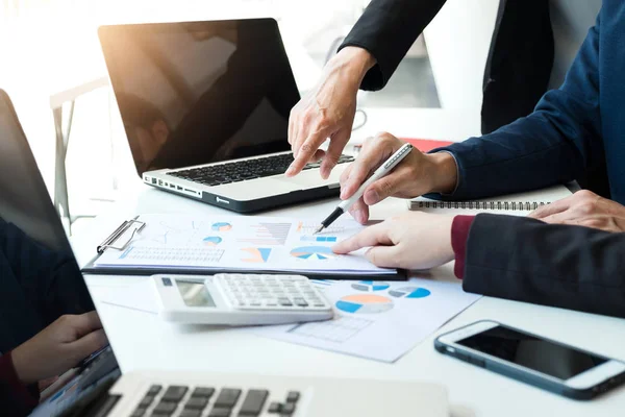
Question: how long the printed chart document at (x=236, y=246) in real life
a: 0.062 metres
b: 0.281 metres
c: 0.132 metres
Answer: b

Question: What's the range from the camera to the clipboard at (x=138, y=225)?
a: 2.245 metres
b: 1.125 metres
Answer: b

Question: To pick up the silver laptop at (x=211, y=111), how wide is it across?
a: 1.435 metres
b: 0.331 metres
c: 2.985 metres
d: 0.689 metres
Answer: b

